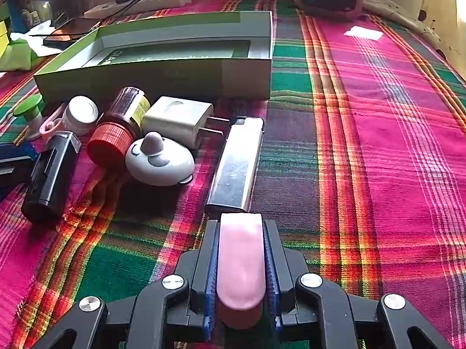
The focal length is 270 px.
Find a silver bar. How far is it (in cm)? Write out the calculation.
Pixel: (237, 168)
Opposite edges: (218, 164), (256, 172)
Size in the image = sqrt((256 - 218)**2 + (172 - 164)**2) = 39 px
Real size ~ 2.2 cm
Depth = focal length * real size / size in the image = 270 * 2.2 / 39 = 15.2 cm
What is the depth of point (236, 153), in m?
0.16
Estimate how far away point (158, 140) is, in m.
0.15
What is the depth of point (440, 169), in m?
0.15
